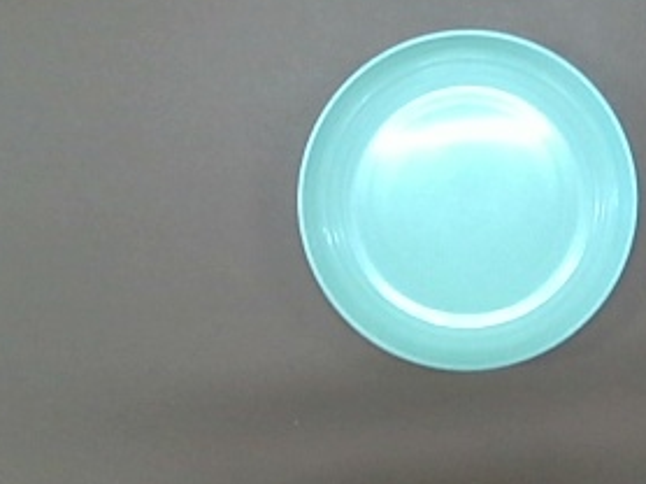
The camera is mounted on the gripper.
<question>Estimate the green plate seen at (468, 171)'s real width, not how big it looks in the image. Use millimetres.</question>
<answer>197</answer>
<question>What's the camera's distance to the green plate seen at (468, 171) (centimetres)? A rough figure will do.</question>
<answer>54</answer>
